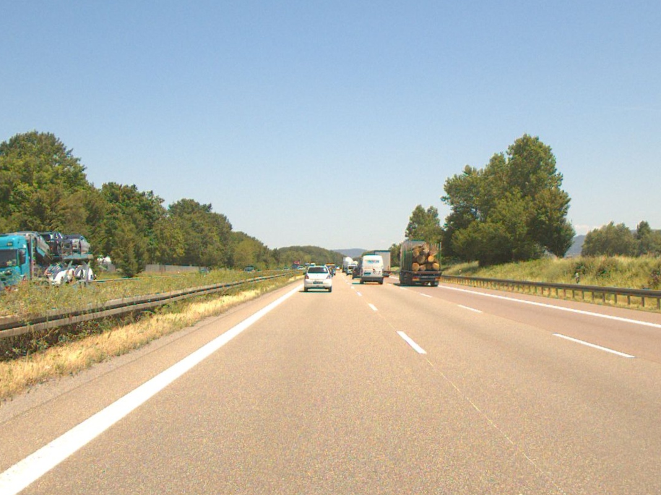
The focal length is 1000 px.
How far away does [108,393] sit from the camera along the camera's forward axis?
11960 mm

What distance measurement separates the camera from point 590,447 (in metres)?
8.52

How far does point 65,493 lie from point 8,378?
6.63 m

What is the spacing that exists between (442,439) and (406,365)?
6611 millimetres

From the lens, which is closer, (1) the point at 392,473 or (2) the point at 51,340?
(1) the point at 392,473

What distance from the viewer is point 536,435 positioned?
9.11 m

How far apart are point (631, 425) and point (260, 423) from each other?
3.70 metres

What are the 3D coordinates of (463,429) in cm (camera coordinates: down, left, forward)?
(164, -126, 940)

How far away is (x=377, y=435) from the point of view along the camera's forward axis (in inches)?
355

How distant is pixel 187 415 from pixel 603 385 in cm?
581

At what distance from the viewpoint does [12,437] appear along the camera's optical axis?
29.2 feet

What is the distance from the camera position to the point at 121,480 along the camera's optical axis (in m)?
7.10

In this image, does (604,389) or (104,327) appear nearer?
(604,389)

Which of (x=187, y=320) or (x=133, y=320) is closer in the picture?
(x=133, y=320)

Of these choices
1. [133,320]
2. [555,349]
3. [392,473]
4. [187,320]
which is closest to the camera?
[392,473]

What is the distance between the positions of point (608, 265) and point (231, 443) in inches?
2103

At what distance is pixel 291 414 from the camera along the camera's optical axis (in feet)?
33.8

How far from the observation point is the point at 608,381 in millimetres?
13720

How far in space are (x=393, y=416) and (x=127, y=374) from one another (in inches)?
205

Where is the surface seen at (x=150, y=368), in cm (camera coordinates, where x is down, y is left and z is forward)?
(172, 269, 1489)

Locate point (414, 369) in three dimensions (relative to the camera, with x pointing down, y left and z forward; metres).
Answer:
(1.74, -1.25, 14.85)

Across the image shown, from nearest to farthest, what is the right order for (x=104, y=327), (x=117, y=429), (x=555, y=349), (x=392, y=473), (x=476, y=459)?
(x=392, y=473), (x=476, y=459), (x=117, y=429), (x=555, y=349), (x=104, y=327)

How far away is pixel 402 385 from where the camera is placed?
12736 millimetres
